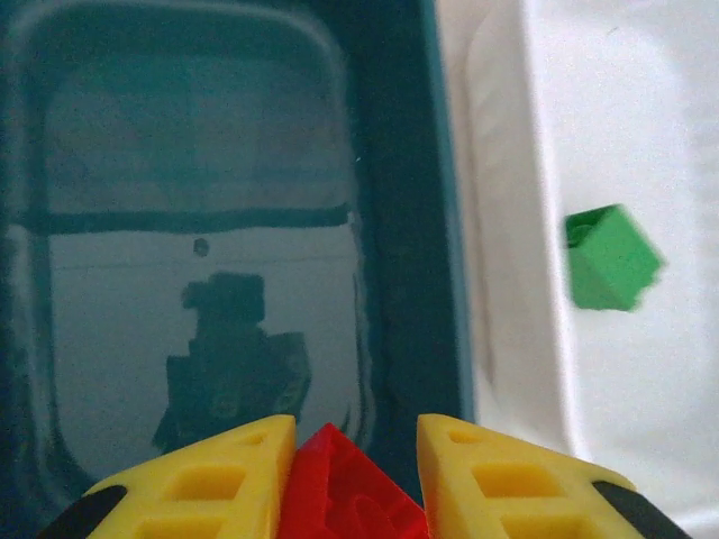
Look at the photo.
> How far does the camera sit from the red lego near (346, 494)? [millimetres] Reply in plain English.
From where the picture was taken, the red lego near (346, 494) is about 80 millimetres away.
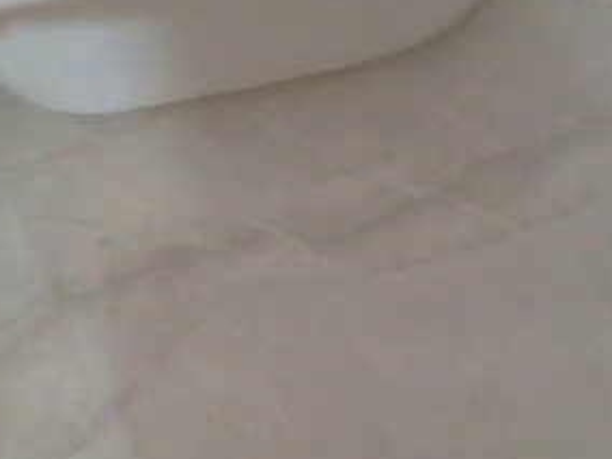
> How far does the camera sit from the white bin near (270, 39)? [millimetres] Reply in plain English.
From where the picture was taken, the white bin near (270, 39) is about 178 millimetres away.
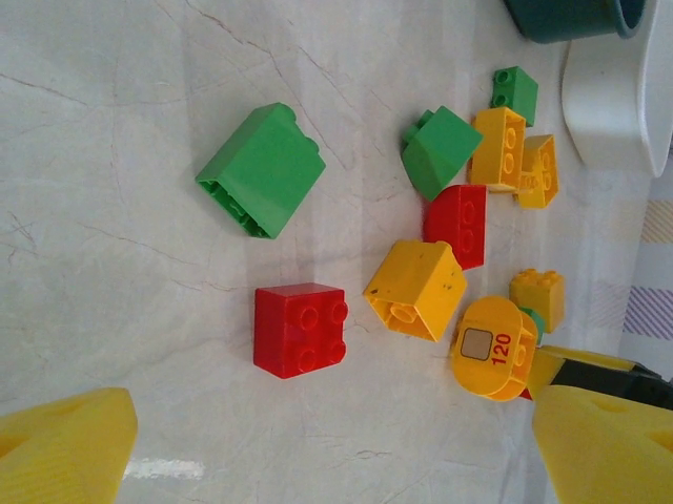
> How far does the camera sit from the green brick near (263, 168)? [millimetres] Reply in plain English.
From where the picture was taken, the green brick near (263, 168) is about 143 millimetres away.
